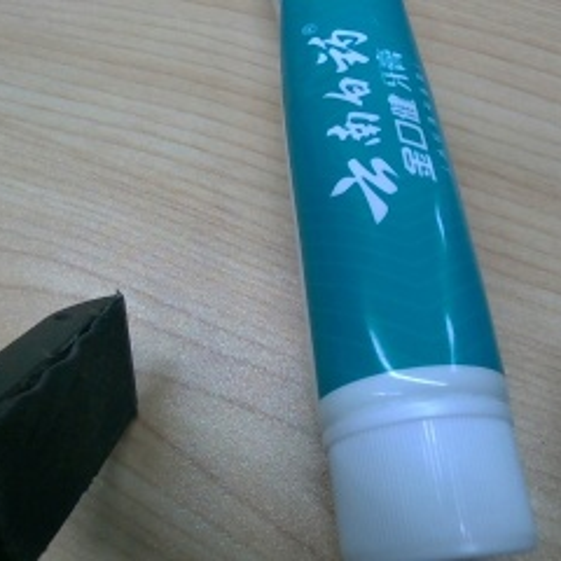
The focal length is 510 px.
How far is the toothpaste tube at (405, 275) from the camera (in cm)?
8.5
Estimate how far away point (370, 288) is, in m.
0.079
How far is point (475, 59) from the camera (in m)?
0.140
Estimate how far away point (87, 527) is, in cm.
9.0
